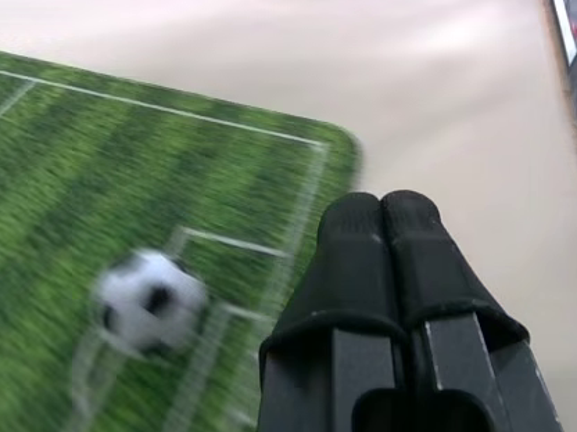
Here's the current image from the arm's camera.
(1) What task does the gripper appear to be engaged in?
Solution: The gripper appears to be moving over a mat printed as a soccer field, though the exact task is not clear from this photo.
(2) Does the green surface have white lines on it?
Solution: Yes, the green surface has white lines on it.
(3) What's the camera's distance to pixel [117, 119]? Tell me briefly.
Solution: Around 182 mm.
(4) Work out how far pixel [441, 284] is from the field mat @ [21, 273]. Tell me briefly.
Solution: I'd say 110 mm.
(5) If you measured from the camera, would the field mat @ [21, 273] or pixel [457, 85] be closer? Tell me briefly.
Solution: That's the field mat @ [21, 273].
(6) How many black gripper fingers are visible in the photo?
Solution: There are two black gripper fingers visible.
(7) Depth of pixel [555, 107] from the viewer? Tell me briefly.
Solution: I'd estimate 200 mm.
